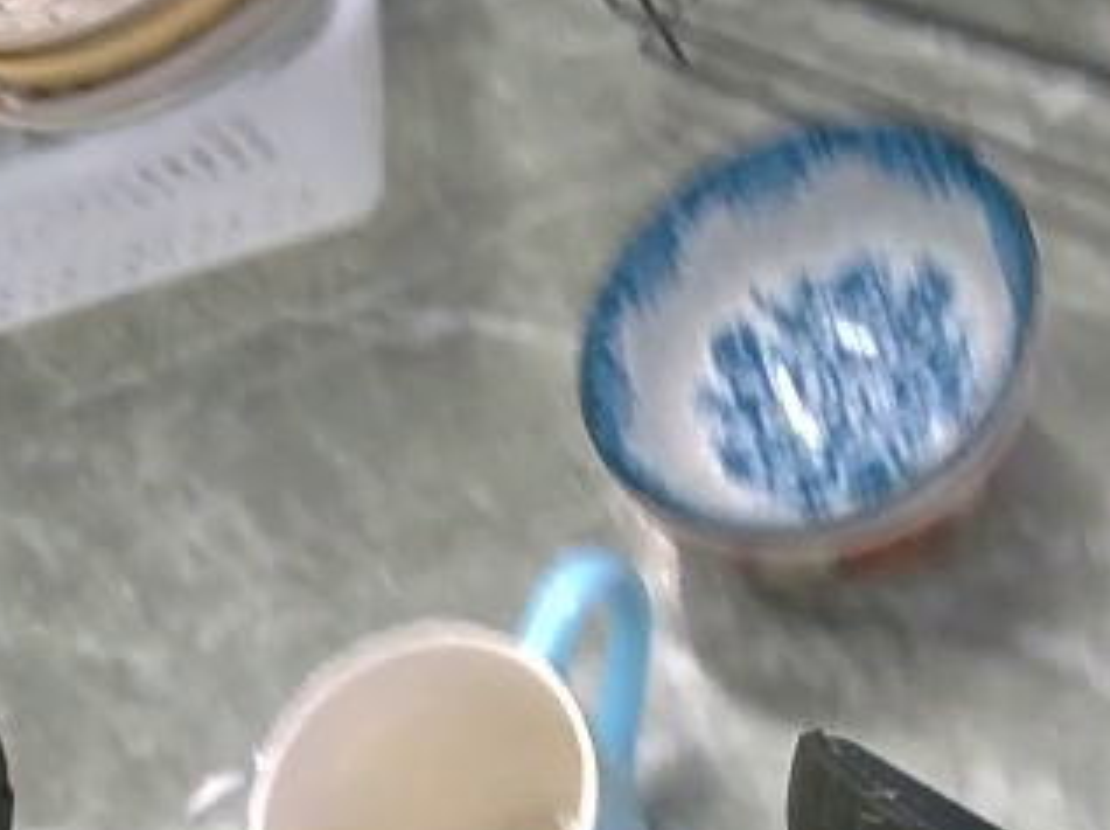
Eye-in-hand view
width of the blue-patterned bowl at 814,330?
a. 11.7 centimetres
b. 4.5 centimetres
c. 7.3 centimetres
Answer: a.
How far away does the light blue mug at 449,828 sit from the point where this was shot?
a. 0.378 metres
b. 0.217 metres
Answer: a.
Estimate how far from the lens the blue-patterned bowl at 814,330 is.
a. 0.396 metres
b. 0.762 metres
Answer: a.
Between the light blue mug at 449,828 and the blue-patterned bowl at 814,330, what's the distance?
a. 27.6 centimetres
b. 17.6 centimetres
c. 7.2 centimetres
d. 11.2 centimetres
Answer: b.
